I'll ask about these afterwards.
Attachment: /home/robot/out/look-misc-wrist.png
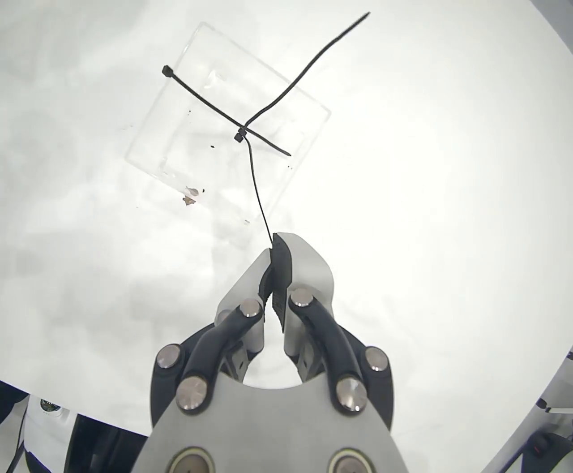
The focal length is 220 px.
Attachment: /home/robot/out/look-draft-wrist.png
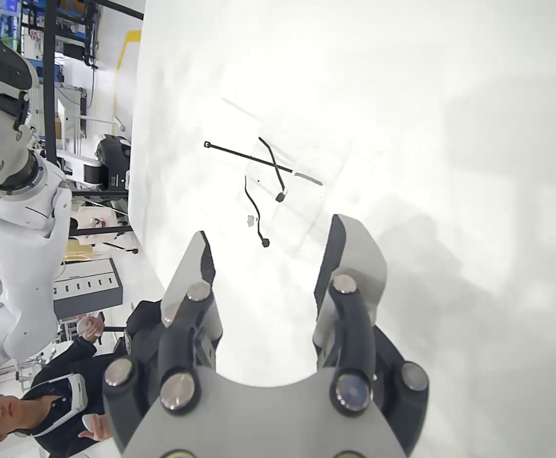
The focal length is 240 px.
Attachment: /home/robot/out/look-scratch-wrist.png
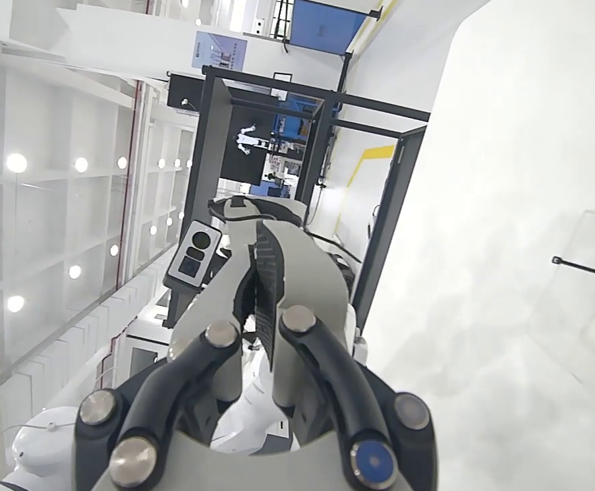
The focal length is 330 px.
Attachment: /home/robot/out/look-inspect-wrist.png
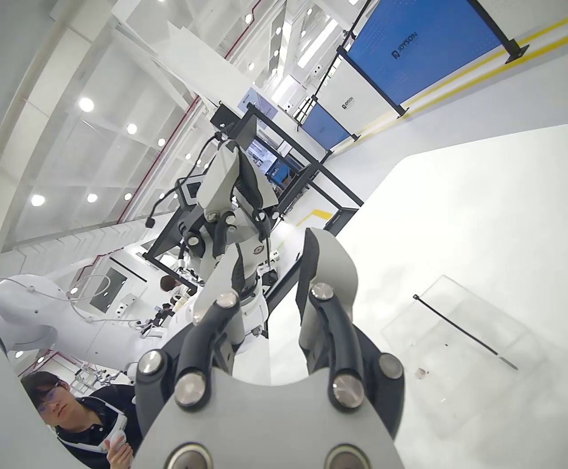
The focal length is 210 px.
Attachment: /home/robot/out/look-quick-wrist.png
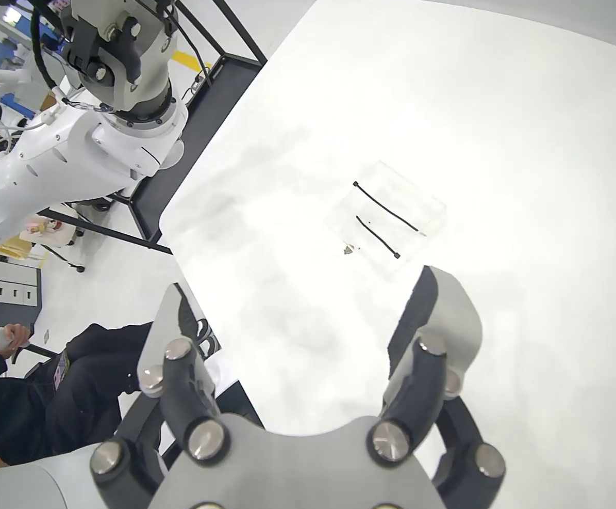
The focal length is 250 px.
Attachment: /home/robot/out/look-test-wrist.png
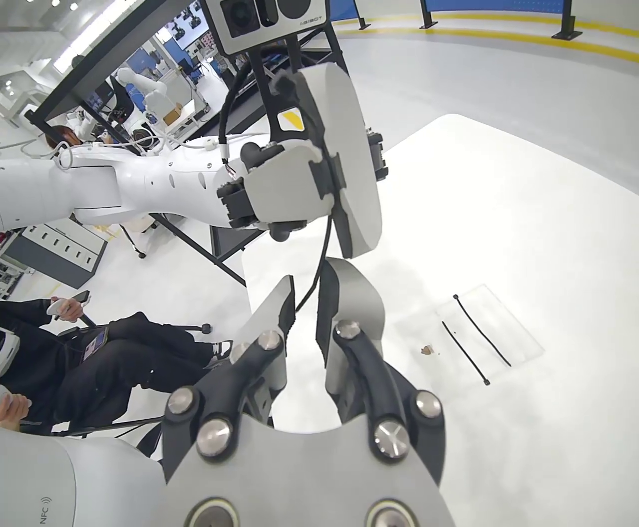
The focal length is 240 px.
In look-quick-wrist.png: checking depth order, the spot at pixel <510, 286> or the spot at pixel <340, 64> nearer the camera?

spot at pixel <510, 286>

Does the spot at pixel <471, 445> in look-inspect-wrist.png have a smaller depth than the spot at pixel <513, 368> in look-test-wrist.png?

Yep.

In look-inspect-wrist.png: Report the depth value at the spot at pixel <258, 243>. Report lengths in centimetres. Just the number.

19.9

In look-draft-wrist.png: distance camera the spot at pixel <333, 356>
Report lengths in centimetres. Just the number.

6.8

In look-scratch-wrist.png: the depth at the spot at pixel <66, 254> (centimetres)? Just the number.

367.6

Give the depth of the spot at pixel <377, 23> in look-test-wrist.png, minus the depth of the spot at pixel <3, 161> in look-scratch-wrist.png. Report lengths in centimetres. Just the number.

41.0

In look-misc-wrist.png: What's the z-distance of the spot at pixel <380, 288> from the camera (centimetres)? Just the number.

21.2

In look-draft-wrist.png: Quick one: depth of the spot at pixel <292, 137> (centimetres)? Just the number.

18.2

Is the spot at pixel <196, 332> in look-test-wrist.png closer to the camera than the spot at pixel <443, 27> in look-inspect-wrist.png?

Yep.

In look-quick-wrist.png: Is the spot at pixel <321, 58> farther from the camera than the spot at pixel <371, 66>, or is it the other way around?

spot at pixel <321, 58>

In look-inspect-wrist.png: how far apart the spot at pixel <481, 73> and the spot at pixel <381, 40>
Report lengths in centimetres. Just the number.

110.6

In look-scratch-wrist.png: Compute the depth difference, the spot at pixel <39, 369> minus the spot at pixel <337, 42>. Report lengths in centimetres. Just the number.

-74.6

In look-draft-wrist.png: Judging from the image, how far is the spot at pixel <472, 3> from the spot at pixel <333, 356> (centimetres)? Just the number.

16.3

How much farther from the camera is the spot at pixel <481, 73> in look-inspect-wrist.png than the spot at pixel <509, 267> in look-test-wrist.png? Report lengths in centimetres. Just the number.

148.5

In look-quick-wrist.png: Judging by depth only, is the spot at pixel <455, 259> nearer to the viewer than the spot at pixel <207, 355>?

Yep.

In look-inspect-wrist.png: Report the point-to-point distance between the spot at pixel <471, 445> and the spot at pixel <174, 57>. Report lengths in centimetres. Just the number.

393.2

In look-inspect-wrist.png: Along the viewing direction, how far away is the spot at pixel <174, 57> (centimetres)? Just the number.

274.1

